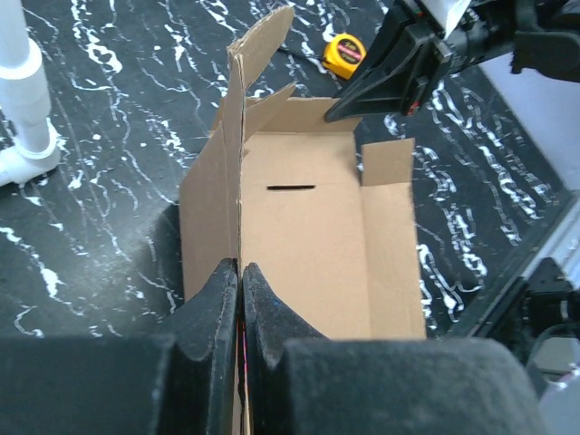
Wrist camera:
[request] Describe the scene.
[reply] An open brown cardboard box sits on a dark, marble-patterned surface with white veins. A black gripper in the foreground is at one side of the box, and another black gripper reaches in from the upper right. A yellow tape measure lies behind the box, and part of a white object is visible on the left.
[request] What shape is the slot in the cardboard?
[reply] Long, thin and straight
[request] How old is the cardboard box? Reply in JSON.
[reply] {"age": null, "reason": "The photo doesn't show how old the box is."}
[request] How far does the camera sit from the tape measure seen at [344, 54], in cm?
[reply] 54.8
